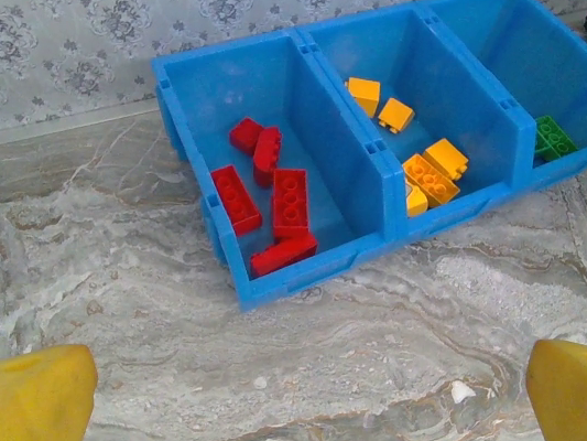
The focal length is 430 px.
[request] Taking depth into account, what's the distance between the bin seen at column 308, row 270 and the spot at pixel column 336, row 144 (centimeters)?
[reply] 13 cm or so.
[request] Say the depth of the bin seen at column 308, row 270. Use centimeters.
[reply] Roughly 38 cm from the viewpoint.
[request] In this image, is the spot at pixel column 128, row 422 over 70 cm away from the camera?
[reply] No
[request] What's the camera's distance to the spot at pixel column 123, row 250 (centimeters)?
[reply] Maybe 43 cm.
